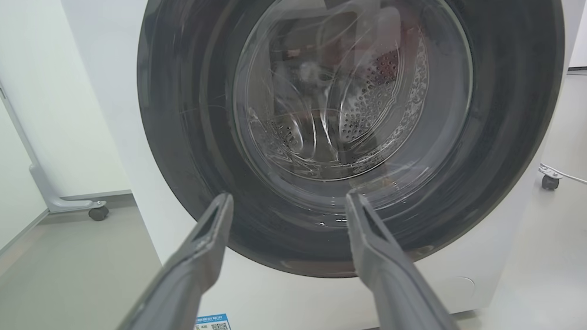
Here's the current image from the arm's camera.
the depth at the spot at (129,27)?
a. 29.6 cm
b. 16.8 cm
a
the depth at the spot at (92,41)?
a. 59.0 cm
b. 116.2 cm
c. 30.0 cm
c
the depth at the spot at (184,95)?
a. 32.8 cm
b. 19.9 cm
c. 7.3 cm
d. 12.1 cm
a
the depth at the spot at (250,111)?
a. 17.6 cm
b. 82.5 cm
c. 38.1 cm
c
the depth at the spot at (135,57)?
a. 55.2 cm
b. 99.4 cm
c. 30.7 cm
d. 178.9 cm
c
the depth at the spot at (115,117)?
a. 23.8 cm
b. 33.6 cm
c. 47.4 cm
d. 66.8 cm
b
